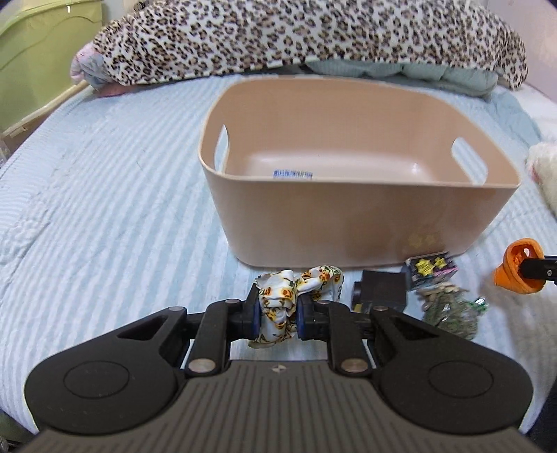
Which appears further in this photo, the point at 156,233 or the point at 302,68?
the point at 302,68

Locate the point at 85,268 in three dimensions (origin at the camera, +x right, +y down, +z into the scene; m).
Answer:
(-0.222, 0.047, 0.234)

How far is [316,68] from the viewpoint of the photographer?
61.5 cm

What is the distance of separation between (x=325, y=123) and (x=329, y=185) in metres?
0.21

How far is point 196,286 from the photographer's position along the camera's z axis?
22.6 cm

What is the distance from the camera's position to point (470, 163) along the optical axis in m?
0.35

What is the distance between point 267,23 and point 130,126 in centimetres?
41.4

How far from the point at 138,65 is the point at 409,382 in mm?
837

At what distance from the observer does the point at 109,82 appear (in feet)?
2.21

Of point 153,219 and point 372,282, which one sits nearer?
point 372,282

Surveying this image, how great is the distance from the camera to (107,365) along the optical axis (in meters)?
0.05

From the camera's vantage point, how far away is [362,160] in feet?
1.15

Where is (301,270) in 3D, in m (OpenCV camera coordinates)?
(0.020, 0.040, 0.237)

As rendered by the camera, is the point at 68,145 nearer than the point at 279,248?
No

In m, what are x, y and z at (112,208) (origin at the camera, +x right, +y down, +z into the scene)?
(-0.222, -0.026, 0.293)

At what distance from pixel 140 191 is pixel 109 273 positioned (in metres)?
0.12

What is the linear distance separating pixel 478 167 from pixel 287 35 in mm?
535

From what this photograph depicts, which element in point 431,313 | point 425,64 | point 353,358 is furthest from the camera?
point 425,64

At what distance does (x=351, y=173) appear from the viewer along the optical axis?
0.33m

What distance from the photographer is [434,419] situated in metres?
0.04

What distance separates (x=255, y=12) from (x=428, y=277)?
0.68 meters

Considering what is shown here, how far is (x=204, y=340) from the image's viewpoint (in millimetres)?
72

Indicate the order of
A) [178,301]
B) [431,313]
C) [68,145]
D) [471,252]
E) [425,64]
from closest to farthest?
[431,313] < [178,301] < [471,252] < [68,145] < [425,64]
